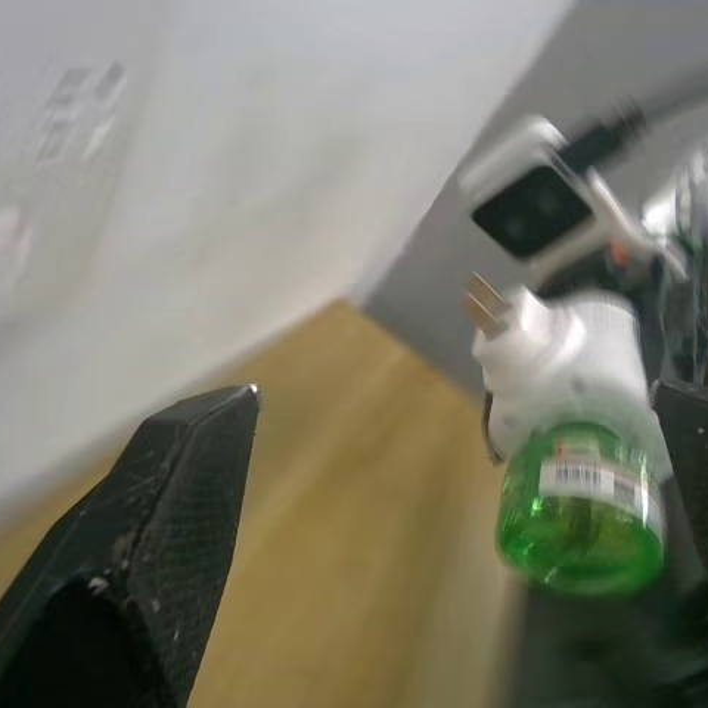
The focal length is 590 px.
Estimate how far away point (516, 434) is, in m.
0.18
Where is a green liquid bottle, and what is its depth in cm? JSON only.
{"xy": [581, 522], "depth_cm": 15.1}
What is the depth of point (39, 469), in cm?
32.4
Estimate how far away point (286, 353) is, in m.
0.54
